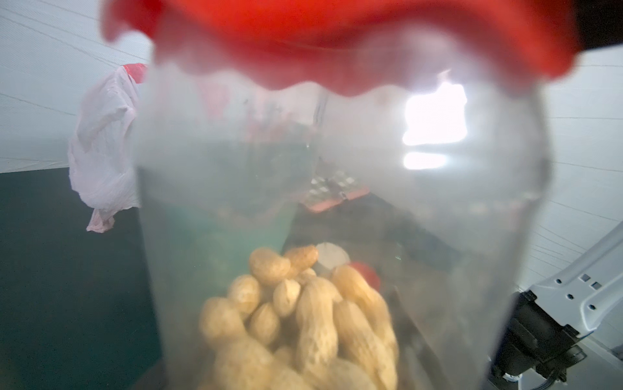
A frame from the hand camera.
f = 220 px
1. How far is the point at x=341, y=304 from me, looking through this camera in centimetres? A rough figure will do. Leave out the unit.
8
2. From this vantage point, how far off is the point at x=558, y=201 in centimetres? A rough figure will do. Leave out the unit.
54
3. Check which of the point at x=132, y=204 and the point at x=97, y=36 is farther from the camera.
point at x=97, y=36
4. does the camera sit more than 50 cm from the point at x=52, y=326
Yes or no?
no
